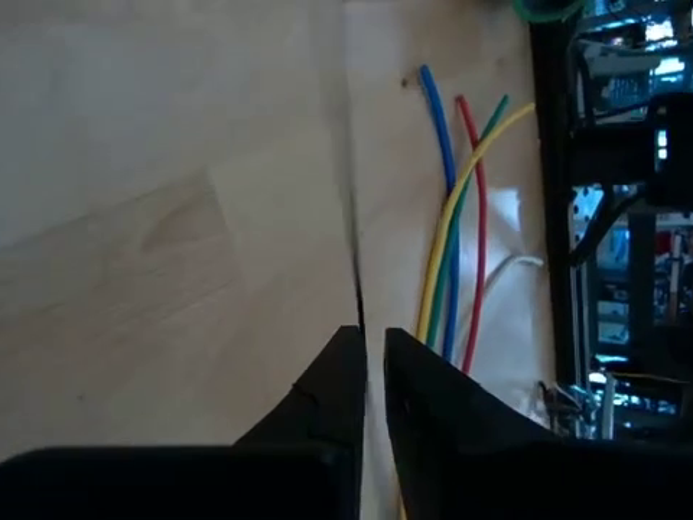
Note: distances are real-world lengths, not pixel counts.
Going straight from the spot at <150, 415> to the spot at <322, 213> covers 10 cm.
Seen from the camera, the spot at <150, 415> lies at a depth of 13 cm.
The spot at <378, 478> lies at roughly 23 cm from the camera.
